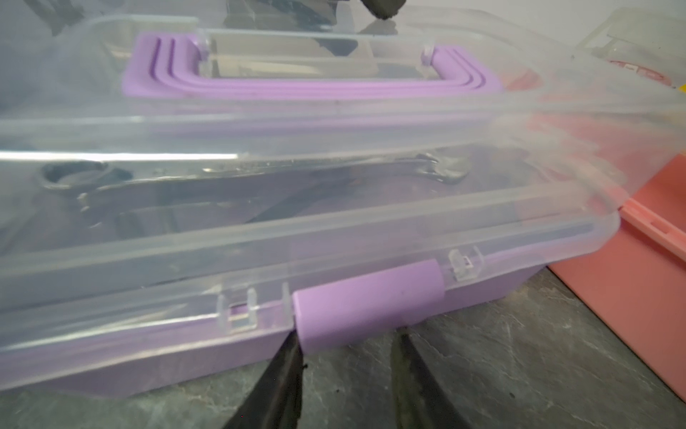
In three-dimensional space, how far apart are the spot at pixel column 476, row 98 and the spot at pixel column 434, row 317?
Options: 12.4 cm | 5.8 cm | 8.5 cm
12.4 cm
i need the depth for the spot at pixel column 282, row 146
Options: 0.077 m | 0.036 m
0.077 m
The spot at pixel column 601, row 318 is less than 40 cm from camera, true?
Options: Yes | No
Yes
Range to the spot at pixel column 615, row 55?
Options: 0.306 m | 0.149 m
0.306 m
